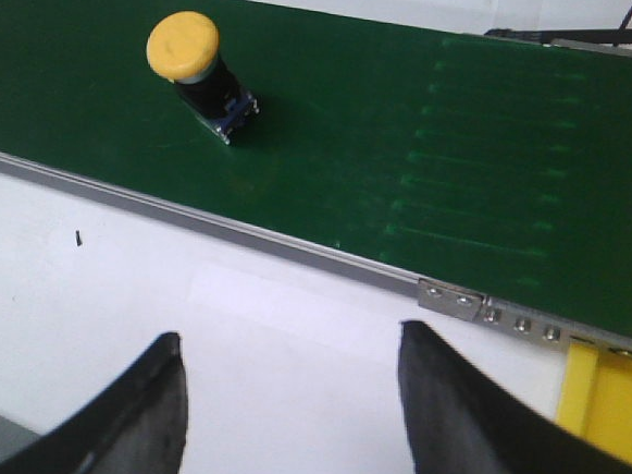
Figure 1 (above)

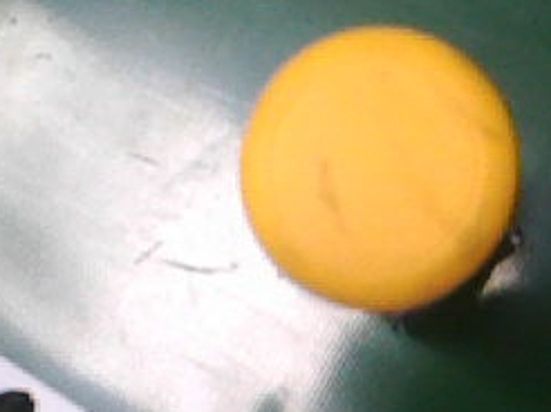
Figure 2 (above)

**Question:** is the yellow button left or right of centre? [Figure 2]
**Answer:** right

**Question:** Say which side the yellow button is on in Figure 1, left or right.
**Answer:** left

